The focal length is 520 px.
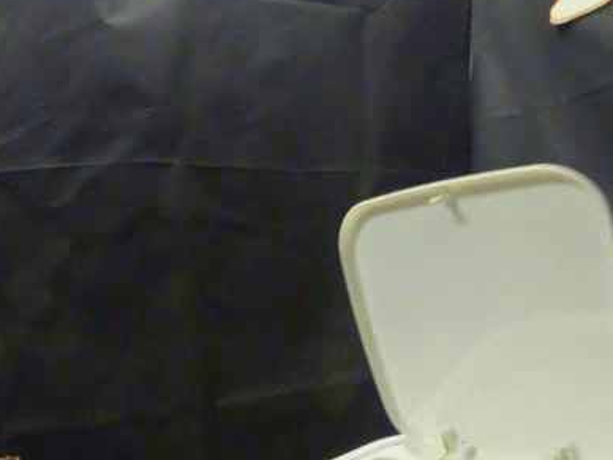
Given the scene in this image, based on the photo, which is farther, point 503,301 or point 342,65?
point 342,65

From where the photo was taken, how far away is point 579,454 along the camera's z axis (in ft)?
0.78

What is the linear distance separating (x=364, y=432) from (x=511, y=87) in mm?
887

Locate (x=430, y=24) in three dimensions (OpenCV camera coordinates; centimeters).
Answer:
(25.9, -59.3, 120.6)

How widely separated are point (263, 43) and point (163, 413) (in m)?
0.86

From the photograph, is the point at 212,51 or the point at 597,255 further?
the point at 212,51

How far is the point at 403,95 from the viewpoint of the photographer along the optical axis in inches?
45.39

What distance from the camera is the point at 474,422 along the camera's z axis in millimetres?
306

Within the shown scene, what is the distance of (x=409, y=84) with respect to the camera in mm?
1163

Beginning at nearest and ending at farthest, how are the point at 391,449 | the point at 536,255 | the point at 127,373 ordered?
the point at 536,255 → the point at 391,449 → the point at 127,373

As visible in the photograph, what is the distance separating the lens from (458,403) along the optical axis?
315 mm

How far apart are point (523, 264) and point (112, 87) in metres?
0.99

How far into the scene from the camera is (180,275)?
1.02 m

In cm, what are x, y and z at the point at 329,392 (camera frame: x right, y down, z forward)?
(3.5, 36.6, 101.6)

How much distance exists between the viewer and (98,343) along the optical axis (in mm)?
953

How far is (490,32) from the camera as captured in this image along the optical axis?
1125 millimetres

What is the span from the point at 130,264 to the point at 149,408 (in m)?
0.31

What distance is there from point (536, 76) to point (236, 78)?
626mm

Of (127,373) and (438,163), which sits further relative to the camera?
(438,163)

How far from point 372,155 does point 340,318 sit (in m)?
0.39

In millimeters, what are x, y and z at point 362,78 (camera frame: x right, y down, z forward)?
(101, -382, 1123)

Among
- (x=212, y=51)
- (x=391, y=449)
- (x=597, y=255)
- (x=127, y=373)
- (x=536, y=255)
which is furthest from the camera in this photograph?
(x=212, y=51)

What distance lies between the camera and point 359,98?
3.665 ft
